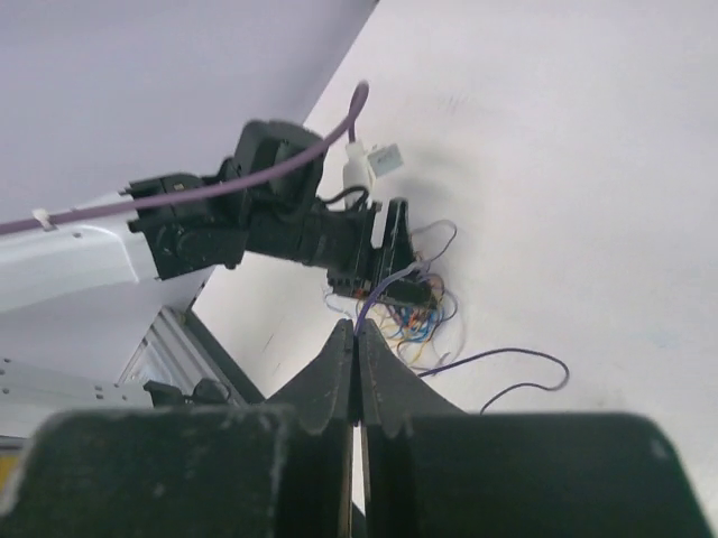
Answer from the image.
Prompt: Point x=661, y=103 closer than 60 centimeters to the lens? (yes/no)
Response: Yes

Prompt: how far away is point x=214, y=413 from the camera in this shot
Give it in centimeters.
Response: 3.4 centimeters

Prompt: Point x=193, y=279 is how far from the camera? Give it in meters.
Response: 0.832 meters

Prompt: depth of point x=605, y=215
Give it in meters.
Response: 0.425 meters

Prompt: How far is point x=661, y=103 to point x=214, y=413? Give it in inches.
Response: 21.0 inches

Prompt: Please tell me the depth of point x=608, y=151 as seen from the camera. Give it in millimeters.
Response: 444 millimeters

